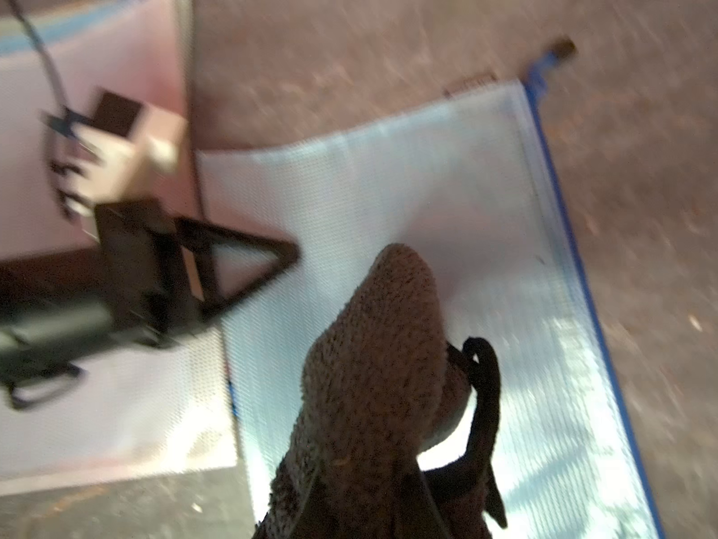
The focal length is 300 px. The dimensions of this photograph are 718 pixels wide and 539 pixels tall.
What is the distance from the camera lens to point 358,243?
0.722ft

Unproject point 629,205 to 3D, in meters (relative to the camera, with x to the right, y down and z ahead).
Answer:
(0.175, -0.038, 0.188)

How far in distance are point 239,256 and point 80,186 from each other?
95 mm

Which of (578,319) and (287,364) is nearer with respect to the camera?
(578,319)

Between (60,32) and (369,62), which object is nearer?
(369,62)

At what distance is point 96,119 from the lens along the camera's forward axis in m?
0.185

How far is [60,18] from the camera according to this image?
0.285 meters

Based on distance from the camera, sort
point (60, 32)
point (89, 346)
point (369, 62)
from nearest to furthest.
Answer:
point (89, 346)
point (369, 62)
point (60, 32)

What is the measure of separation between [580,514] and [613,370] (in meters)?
0.086

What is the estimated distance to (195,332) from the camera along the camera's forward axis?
0.564ft

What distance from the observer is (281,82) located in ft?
0.789

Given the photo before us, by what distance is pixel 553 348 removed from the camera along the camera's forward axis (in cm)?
19.1

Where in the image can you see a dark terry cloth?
[365, 364]

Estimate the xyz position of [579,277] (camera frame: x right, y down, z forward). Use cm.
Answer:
(14.4, 0.5, 19.1)

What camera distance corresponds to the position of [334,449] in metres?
0.063

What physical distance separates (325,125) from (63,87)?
0.816 ft

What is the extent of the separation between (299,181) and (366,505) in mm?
207

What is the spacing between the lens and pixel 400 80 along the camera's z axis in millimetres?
222
